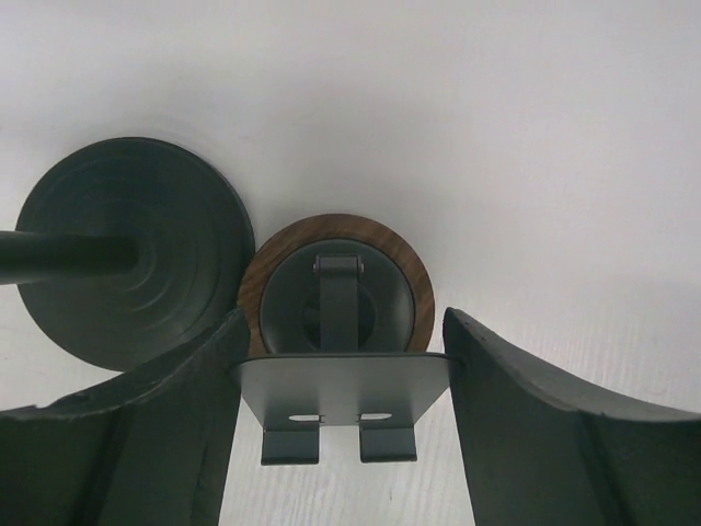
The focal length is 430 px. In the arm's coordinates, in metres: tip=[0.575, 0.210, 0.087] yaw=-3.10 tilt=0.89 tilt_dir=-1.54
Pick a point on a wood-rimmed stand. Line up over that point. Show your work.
Wood-rimmed stand: pixel (336, 296)
Going straight down, the gripper lands at: (347, 315)
Gap right in the image: about -0.004 m
Gap up in the image: about 0.007 m
Image right, in the arm's axes = (cos(yaw), sin(yaw)) = (cos(-3.10), sin(-3.10)) = (-0.999, -0.042)
Image up, in the arm's axes = (-sin(yaw), cos(yaw)) = (0.042, -0.999)
Move = gap right * image right + gap up * image up = -0.004 * (-0.999, -0.042) + 0.007 * (0.042, -0.999) = (0.004, -0.007) m
New position = tip + move = (0.575, 0.210) + (0.004, -0.007) = (0.579, 0.203) m
Distance to move = sqrt(0.004^2 + (-0.007)^2) = 0.008 m
Lined up already (within 0.02 m)? 0.008 < 0.02, so yes
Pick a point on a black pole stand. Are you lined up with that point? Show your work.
Black pole stand: pixel (131, 252)
Going straight down, the gripper lands at: (347, 315)
Gap right in the image: about -0.095 m
Gap up in the image: about 0.026 m
Image right, in the arm's axes = (cos(yaw), sin(yaw)) = (cos(-3.10), sin(-3.10)) = (-0.999, -0.042)
Image up, in the arm's axes = (-sin(yaw), cos(yaw)) = (0.042, -0.999)
Move = gap right * image right + gap up * image up = -0.095 * (-0.999, -0.042) + 0.026 * (0.042, -0.999) = (0.096, -0.022) m
New position = tip + move = (0.575, 0.210) + (0.096, -0.022) = (0.671, 0.188) m
Distance to move = sqrt(0.096^2 + (-0.022)^2) = 0.098 m
Lined up (within 0.02 m)? 0.098 >= 0.02, so no
